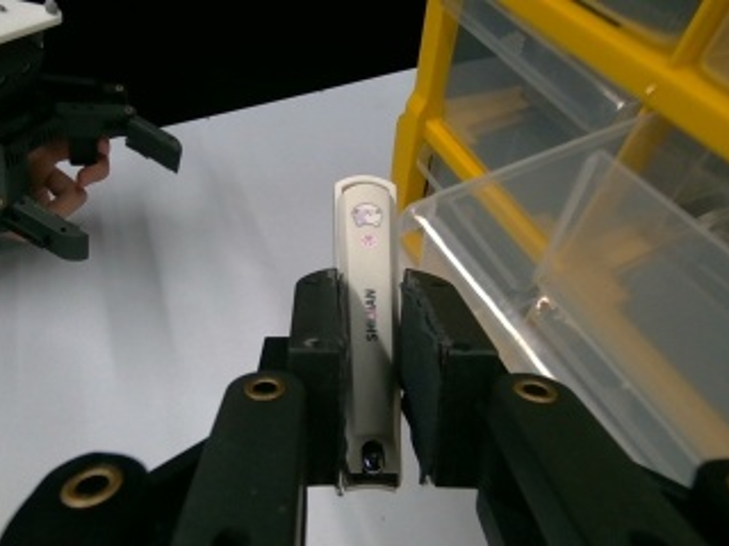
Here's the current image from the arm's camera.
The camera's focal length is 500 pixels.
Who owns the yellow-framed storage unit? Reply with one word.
Unknown
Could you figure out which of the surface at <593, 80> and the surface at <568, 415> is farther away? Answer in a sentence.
The surface at <593, 80> is the more distant one.
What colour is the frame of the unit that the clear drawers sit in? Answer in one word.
Yellow
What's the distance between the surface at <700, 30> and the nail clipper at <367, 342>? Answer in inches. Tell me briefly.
Roughly 6 inches in a straight line.
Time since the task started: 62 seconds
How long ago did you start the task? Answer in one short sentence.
I started the task 62 seconds ago.
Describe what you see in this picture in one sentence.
My black gripper is holding a pale nail clipper above a light-coloured table, with a yellow-framed unit of clear drawers on the right and another black gripper near a person's fingers on the left.
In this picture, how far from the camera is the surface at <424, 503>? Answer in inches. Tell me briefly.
Roughly 11 inches from the viewpoint.
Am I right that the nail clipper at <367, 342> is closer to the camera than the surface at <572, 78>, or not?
Yes.
